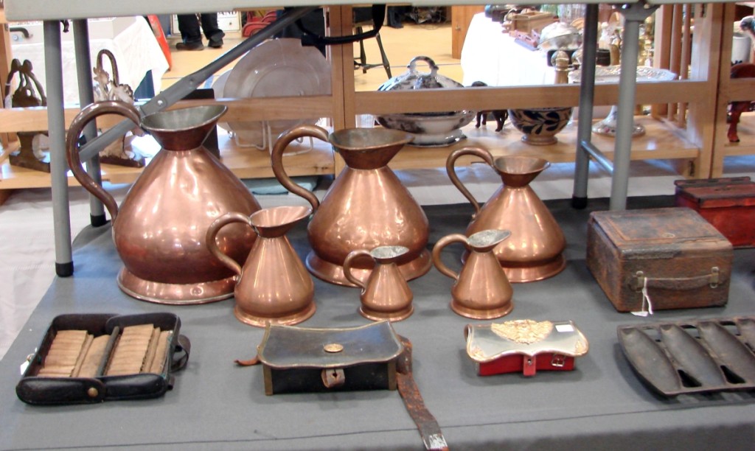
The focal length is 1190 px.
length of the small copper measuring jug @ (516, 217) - 0.23 m
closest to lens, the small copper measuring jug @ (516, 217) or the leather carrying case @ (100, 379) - the leather carrying case
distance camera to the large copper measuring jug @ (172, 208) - 1.77 m
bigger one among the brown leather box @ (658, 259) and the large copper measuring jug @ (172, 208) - the large copper measuring jug
